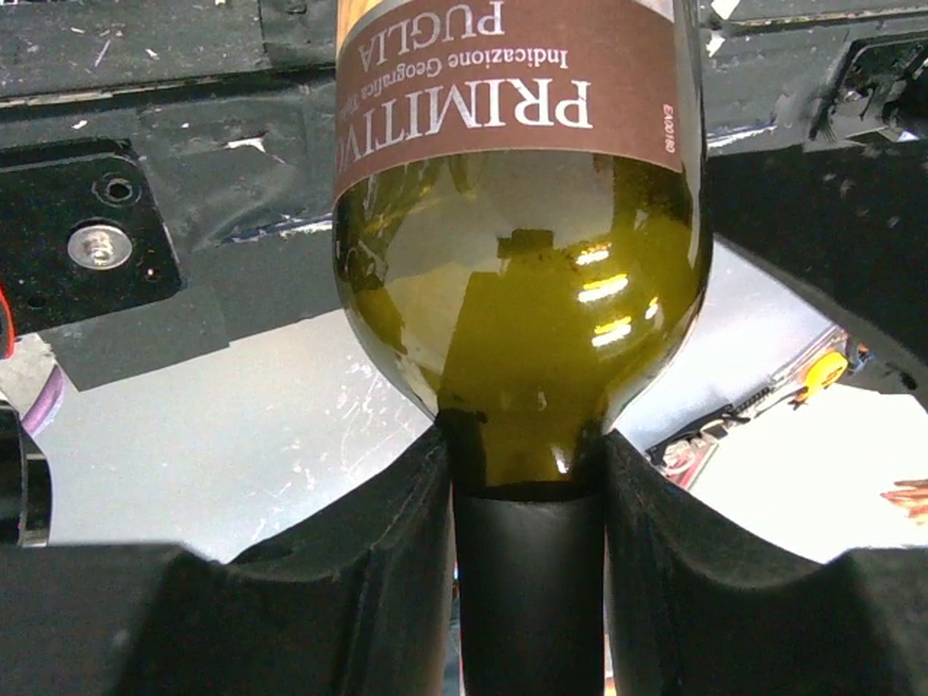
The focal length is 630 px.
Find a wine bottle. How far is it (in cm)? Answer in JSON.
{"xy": [524, 245], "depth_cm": 9.4}
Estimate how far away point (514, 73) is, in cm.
9.2
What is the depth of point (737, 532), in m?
0.08
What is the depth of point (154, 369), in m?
0.29
